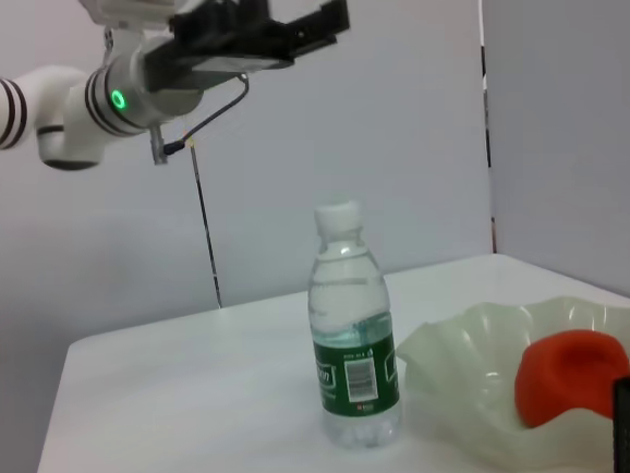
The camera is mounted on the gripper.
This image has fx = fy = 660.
(1) Taking x to grow rightward, would the offset dx = x_object - x_centre for the fruit plate at (462, 360) be positive or negative?
Solution: positive
(2) Would turning the camera right reduce the error in centring the fruit plate at (462, 360)?
Solution: yes
